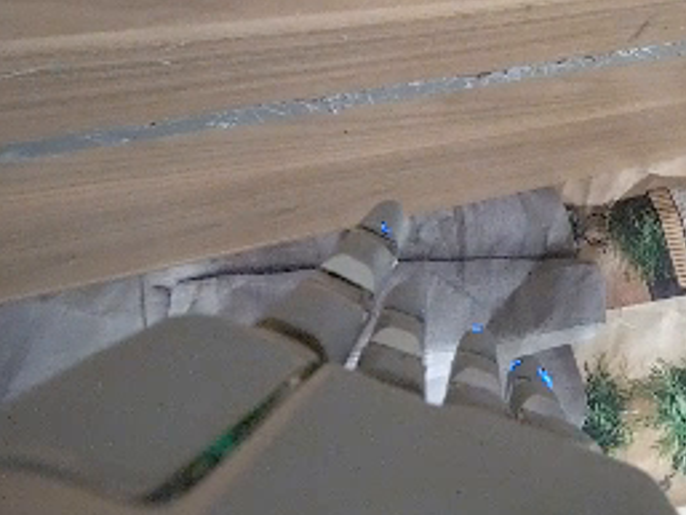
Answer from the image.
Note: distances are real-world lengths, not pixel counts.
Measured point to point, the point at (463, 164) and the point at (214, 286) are 256 mm apart.
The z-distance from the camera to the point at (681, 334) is 578 mm.
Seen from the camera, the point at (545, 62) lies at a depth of 381 mm.
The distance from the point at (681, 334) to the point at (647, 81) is 285 mm.
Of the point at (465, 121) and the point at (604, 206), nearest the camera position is the point at (465, 121).
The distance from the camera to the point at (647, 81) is 434 mm.
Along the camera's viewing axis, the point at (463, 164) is 524 mm out.
